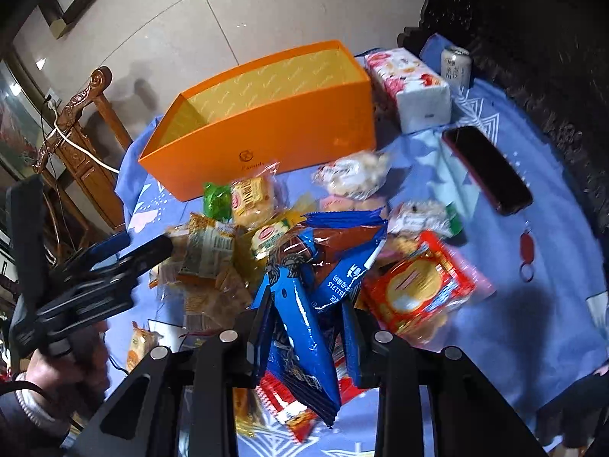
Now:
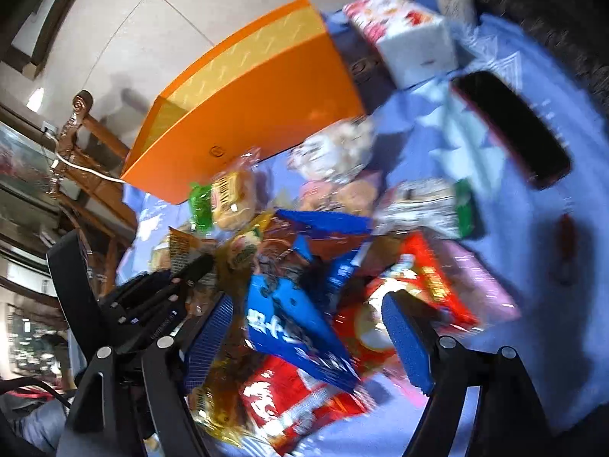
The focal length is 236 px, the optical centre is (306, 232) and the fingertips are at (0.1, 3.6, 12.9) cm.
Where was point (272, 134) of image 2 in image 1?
[292, 153]
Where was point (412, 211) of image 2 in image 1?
[418, 218]
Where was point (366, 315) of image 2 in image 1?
[395, 286]
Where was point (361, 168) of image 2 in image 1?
[376, 189]
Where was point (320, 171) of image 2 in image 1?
[347, 187]
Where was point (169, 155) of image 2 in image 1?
[190, 153]
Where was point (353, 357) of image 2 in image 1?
[384, 320]
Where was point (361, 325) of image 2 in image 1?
[391, 294]
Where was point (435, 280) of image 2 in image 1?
[445, 261]
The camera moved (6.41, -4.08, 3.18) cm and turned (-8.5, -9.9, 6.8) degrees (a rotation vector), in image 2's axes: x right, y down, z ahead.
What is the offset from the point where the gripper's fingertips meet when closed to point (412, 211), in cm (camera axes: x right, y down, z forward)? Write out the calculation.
Same point in image 1: (418, 218)
Lens distortion: too large to triangulate
Depth by eye ≈ 14.7 cm
Right of the camera ≈ 7.1 cm
Down from the camera ≈ -1.4 cm
From the fingertips = (right, down, depth) − fingertips = (7.1, -1.4, 14.7) − (0.1, 3.6, 12.9) = (7.0, -5.0, 1.8) cm
Between the fingers? no
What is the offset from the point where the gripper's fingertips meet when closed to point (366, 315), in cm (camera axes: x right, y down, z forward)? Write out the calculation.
Same point in image 1: (395, 286)
Lens distortion: small
Corrected for the turn = (395, 286) rotated by (8.5, 9.9, -6.8) degrees = (447, 239)
Disparity in x = 447 − 366 = 81 px
Pixels from centre = 447 − 306 = 141 px
Depth = (focal length × move right − pixels from centre × move ahead) / disparity = (236 × 6.41 − 141 × 3.18) / 81 = (1512.76 − 448.38) / 81 = 1064.38 / 81 = 13.1 cm
Right of the camera ≈ 3.5 cm
Down from the camera ≈ 5.0 cm
From the fingertips = (right, down, depth) − fingertips = (3.5, 5.0, 13.1) − (0.1, 3.6, 12.9) = (3.4, 1.4, 0.2) cm
Between the fingers? maybe
